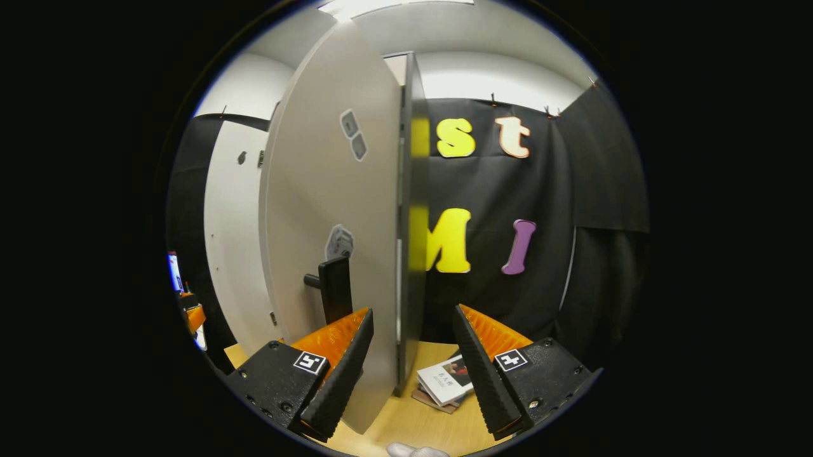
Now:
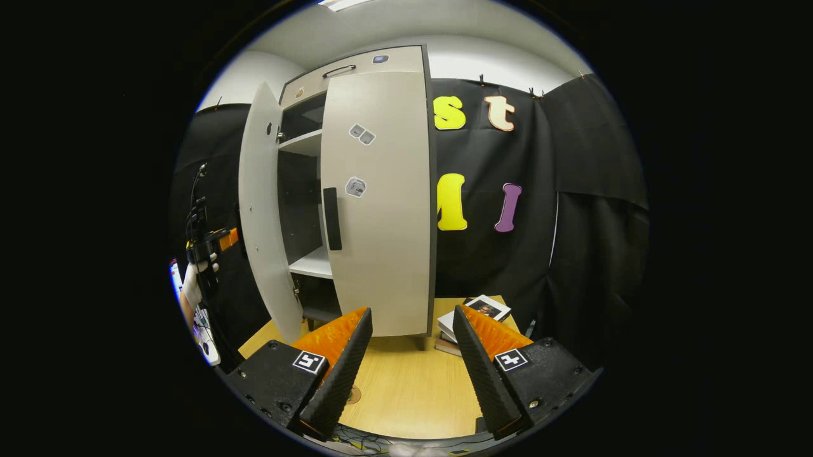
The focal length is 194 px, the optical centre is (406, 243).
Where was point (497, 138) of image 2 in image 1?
[509, 167]
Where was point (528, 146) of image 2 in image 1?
[544, 175]
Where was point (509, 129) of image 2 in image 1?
[523, 155]
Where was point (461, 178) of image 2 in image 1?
[466, 213]
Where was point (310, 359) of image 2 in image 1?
on the gripper
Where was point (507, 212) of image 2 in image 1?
[518, 253]
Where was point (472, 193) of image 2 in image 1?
[478, 231]
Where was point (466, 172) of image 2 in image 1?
[472, 206]
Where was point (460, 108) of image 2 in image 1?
[468, 132]
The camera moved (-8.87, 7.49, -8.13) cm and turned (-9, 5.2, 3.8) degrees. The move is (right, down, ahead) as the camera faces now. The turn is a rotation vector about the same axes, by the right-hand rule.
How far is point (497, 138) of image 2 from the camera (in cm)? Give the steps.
Match in image 1: (509, 167)
Lens distortion: too large to triangulate
Estimated depth ~ 69.8 cm
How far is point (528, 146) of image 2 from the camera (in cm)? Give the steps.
Match in image 1: (544, 175)
Lens distortion: too large to triangulate
Estimated depth ~ 68.2 cm
